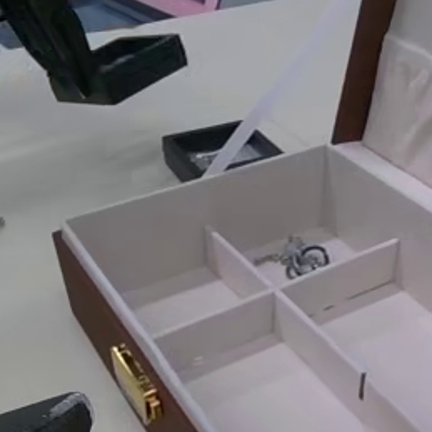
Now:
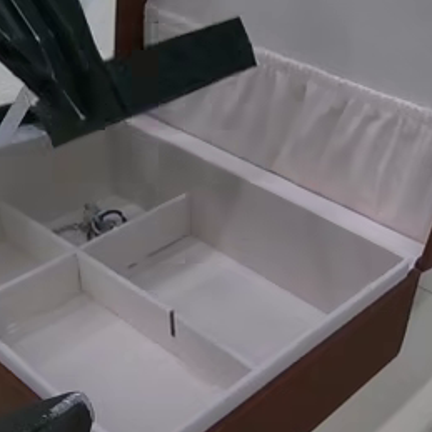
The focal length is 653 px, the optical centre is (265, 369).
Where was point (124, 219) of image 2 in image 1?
[326, 258]
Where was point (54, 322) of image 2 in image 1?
[240, 360]
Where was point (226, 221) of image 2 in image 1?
out of view
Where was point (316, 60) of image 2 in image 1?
out of view
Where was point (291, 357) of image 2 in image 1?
out of view
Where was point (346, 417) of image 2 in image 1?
out of view
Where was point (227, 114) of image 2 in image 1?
out of view
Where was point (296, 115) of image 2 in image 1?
out of view
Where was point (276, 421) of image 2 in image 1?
out of view
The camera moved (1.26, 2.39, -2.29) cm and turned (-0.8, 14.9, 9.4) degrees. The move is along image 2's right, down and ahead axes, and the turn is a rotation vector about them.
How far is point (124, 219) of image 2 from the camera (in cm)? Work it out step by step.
In image 1: (326, 258)
Lens distortion: small
Corrected for the turn = (326, 258) rotated by (0.8, -14.9, -9.4) degrees = (135, 253)
Disparity in y = 253 - 219 = 34 px
Pixels from centre = 253 - 369 = -116 px
Depth = (focal length * move down - pixels from centre * move ahead) / disparity = (653 * 2.39 - (-116) * (-2.29)) / 34 = (1560.67 - 265.64) / 34 = 1295.03 / 34 = 38.1 cm
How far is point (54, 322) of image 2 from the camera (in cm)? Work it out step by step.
In image 1: (240, 360)
Lens distortion: small
Corrected for the turn = (240, 360) rotated by (0.8, -14.9, -9.4) degrees = (63, 369)
Disparity in y = 369 - 322 = 47 px
Pixels from centre = 369 - 369 = 0 px
Depth = (focal length * move down - pixels from centre * move ahead) / disparity = (653 * 2.39 - 0 * (-2.29)) / 47 = (1560.67 - 0) / 47 = 1560.67 / 47 = 33.2 cm
